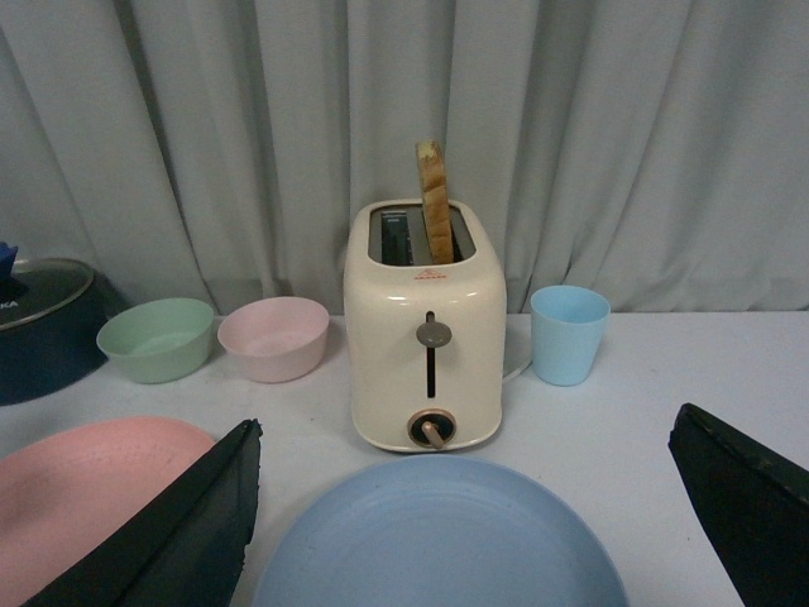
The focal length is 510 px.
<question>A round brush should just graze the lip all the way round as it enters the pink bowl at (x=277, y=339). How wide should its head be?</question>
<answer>10.7 centimetres.</answer>
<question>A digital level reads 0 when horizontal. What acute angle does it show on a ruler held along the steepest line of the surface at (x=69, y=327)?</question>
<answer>90 deg.</answer>
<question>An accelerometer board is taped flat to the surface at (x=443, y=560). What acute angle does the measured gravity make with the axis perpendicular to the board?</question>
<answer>0 deg.</answer>
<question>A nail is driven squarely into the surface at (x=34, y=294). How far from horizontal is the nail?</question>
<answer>87 deg.</answer>
